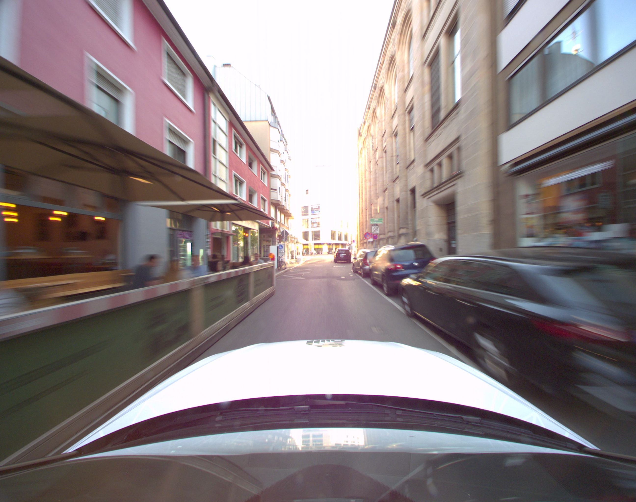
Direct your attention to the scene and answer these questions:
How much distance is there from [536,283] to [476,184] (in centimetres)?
712

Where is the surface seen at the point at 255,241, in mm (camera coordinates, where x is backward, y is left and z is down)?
(-20648, 5794, -677)

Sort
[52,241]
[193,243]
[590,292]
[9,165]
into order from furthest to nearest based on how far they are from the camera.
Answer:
[193,243] → [52,241] → [9,165] → [590,292]

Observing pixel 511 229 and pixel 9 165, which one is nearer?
pixel 9 165

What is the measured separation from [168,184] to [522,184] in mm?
9158

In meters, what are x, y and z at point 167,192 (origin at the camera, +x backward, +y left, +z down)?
(-5.03, 3.27, -1.19)

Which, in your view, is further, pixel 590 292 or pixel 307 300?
pixel 307 300

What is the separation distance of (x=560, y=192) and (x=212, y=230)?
1332cm

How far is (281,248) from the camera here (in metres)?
20.0

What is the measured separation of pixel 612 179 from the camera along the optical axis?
7.26m

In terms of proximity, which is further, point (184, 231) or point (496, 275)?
point (184, 231)

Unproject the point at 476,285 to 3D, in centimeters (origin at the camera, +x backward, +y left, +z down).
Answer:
(-307, -199, 45)

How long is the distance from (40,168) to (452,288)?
6.36 meters

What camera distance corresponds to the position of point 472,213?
850cm

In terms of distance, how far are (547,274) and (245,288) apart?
5374 mm

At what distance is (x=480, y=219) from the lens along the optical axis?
8062 millimetres

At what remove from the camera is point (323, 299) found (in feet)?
24.2

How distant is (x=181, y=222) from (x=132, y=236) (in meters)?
3.24

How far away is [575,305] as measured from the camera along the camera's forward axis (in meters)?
2.00

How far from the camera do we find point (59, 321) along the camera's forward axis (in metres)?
1.68

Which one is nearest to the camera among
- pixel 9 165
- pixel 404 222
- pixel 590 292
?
pixel 590 292

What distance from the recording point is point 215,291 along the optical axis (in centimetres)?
431

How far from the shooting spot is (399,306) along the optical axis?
638 centimetres
